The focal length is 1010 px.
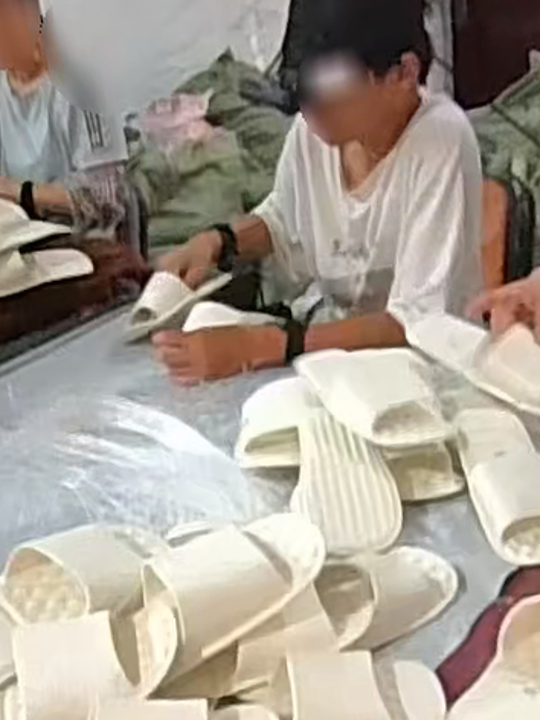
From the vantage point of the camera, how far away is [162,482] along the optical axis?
3.657 feet

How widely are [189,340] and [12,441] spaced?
0.964 feet

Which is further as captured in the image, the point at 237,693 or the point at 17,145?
the point at 17,145

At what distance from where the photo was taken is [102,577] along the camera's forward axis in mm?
811

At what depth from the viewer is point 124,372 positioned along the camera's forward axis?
4.978 feet

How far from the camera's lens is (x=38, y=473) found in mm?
1173

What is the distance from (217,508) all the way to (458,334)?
382 mm

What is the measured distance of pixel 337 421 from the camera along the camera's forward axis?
111.4 centimetres

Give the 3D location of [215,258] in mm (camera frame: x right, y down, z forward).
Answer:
(-92, -171, 1728)

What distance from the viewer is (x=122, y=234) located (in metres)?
2.399

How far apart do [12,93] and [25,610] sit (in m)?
1.708

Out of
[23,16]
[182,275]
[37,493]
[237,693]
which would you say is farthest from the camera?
[23,16]

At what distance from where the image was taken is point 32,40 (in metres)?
2.223

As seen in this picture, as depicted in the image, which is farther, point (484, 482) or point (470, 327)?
point (470, 327)

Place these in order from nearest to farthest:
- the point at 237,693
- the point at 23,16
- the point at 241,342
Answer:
1. the point at 237,693
2. the point at 241,342
3. the point at 23,16

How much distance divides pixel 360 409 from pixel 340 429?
0.031 metres

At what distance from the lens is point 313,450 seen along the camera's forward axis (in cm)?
106.7

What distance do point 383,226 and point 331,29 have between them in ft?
1.127

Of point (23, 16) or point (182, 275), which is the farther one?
point (23, 16)

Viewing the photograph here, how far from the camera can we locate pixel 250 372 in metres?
1.410

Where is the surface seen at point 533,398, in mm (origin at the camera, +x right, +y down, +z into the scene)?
(303, 45, 1156)

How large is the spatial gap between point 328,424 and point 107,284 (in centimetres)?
94.9

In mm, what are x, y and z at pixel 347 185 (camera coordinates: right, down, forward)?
(126, -284, 1670)
